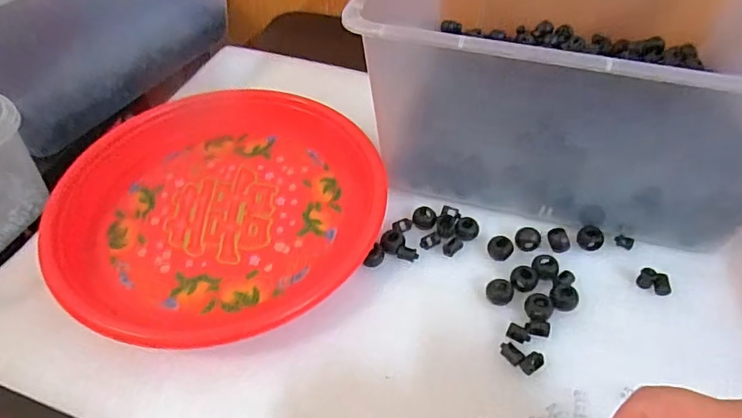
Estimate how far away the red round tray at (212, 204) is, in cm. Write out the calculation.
Edges: (42, 213), (385, 213)
Physical size: about 26.3 cm
Size in the image = 385 - 42 = 343 px
Focal length: about 510 px
Distance = focal length * physical size / size in the image = 510 * 26.3 / 343 = 39.1 cm
